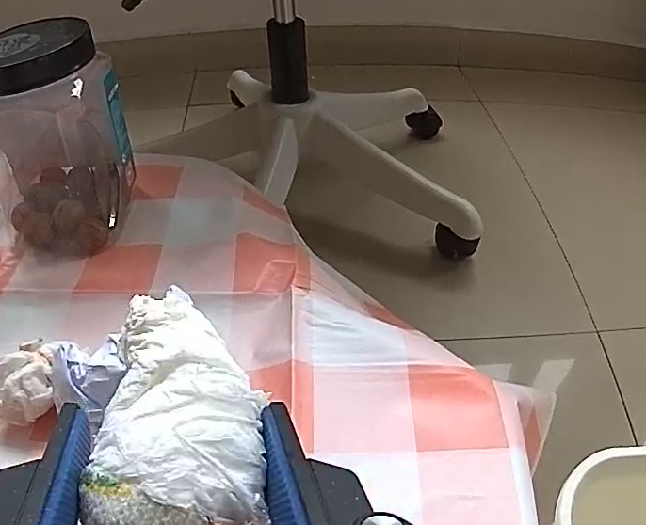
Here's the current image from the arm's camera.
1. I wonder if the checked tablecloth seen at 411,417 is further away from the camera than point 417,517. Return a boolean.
true
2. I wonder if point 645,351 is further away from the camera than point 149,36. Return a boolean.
false
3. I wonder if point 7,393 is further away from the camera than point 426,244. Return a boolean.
false
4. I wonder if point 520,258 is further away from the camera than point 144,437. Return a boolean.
true
